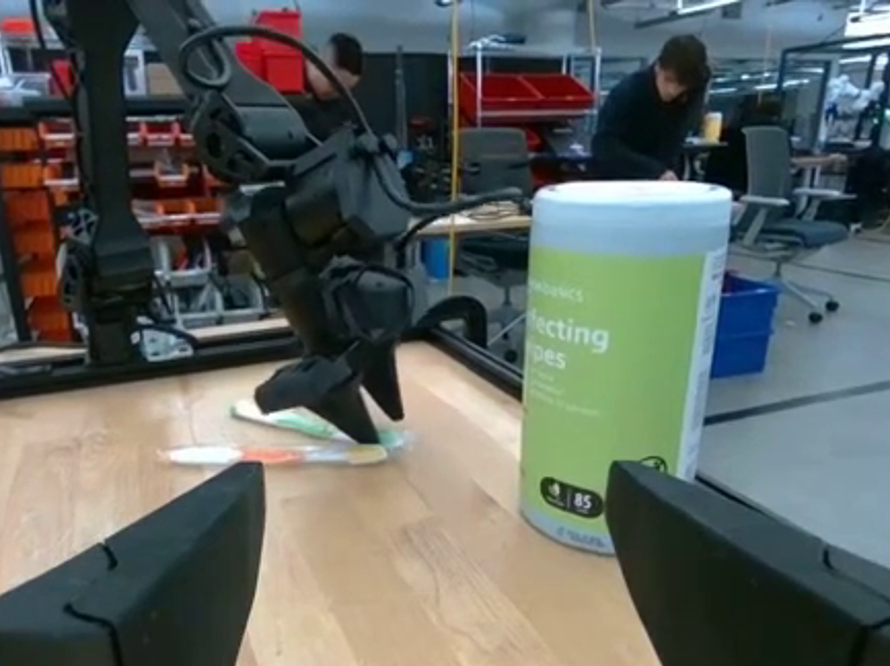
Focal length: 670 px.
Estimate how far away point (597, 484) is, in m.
0.390
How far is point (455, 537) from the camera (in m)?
0.432
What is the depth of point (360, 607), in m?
0.369
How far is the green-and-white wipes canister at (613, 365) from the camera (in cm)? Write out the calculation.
True size ≈ 10.4 cm
Opposite edges: (522, 360), (709, 372)
Size in pixels = √((709 − 522)² + (372 − 360)²) = 187 px
Distance from the camera = focal length × true size / size in pixels = 670 × 10.4 / 187 = 37.3 cm
